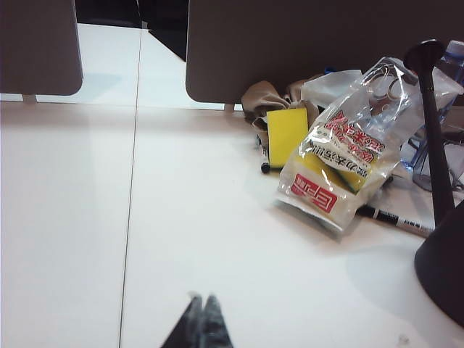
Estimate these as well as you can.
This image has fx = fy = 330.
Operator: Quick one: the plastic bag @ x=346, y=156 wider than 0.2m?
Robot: no
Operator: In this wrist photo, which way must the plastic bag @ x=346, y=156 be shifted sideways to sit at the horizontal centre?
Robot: left
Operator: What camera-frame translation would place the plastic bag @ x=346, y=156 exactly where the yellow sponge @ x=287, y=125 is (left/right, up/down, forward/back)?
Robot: 0.064m left / 0.060m up / 0.115m forward
